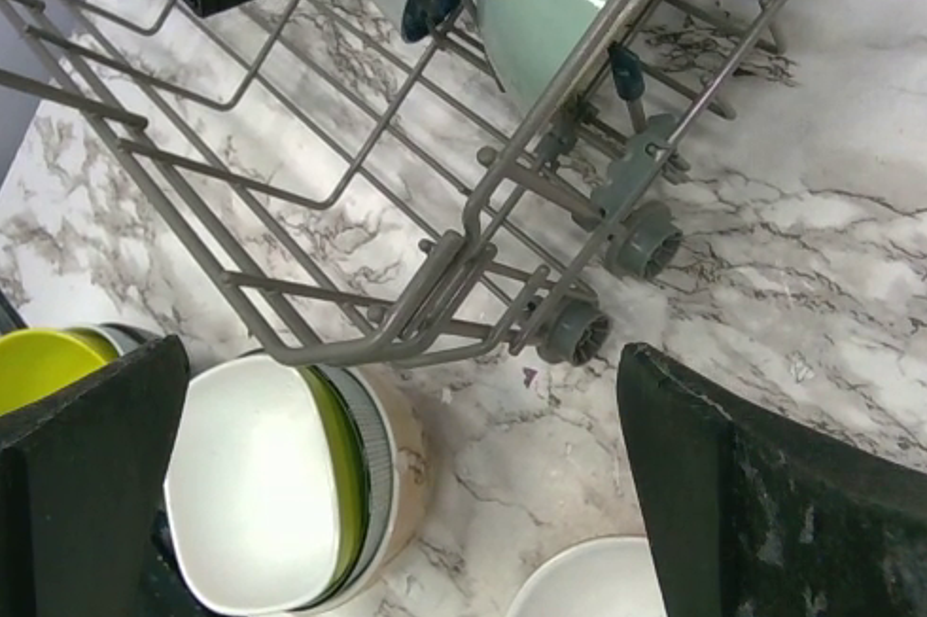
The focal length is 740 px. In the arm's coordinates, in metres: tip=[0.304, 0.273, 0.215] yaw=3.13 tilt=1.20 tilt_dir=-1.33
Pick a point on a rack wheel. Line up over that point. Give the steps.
Rack wheel: at (574, 339)
Spot straight below the gripper: (669, 410)
Offset right in the image: about -0.027 m
Offset up in the image: about 0.029 m
Image right, in the arm's axes = (cos(yaw), sin(yaw)) = (cos(3.13), sin(3.13)) = (-1.000, 0.012)
Image up, in the arm's axes = (-sin(yaw), cos(yaw)) = (-0.012, -1.000)
Move = offset right * image right + offset up * image up = -0.027 * (-1.000, 0.012) + 0.029 * (-0.012, -1.000) = (0.027, -0.029) m
Goal = tip + move = (0.304, 0.273) + (0.027, -0.029) = (0.331, 0.244) m
Length of the move = sqrt(0.027^2 + (-0.029)^2) = 0.040 m
Already lined up (within 0.02 m)? 0.040 >= 0.02, so no
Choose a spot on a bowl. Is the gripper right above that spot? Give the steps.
Bowl: at (27, 364)
Spot straight below the gripper: (669, 410)
Offset right in the image: about -0.320 m
Offset up in the image: about 0.034 m
Image right, in the arm's axes = (cos(yaw), sin(yaw)) = (cos(3.13), sin(3.13)) = (-1.000, 0.012)
Image up, in the arm's axes = (-sin(yaw), cos(yaw)) = (-0.012, -1.000)
Move = offset right * image right + offset up * image up = -0.320 * (-1.000, 0.012) + 0.034 * (-0.012, -1.000) = (0.320, -0.038) m
Goal = tip + move = (0.304, 0.273) + (0.320, -0.038) = (0.624, 0.235) m
Length of the move = sqrt(0.320^2 + (-0.038)^2) = 0.322 m
Lined up (within 0.02 m)? 0.322 >= 0.02, so no
